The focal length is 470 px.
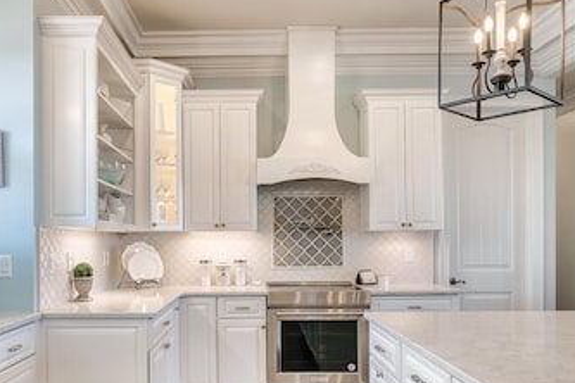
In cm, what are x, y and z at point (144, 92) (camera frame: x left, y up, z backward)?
(115, 76, -370)

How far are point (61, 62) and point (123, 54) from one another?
0.66 m

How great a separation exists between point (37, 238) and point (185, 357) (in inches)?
60.3

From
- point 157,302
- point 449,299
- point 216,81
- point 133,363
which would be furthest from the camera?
point 216,81

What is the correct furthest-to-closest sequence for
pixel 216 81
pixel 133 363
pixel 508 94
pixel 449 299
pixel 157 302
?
pixel 216 81, pixel 449 299, pixel 157 302, pixel 133 363, pixel 508 94

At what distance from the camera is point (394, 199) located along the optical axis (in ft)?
13.3

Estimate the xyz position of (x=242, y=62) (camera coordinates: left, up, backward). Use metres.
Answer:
(0.43, 1.13, -4.36)

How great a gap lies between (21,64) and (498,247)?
400 centimetres

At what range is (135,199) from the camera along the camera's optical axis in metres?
3.61

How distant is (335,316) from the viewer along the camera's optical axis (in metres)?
3.53

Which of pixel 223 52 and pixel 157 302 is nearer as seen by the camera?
pixel 157 302

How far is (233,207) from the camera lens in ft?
12.8

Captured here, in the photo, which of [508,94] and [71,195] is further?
[71,195]

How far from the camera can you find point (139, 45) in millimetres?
4108

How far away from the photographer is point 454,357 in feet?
4.82

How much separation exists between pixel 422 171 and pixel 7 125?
311cm

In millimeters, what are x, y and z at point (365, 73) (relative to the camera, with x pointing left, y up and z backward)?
(-672, 1037, -4478)

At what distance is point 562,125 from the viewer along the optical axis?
6316 mm

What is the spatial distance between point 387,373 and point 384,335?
0.17m

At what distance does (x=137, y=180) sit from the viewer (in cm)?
361

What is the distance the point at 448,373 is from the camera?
1.47 m

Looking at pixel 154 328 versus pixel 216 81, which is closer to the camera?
pixel 154 328

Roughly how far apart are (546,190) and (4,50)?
14.1 ft
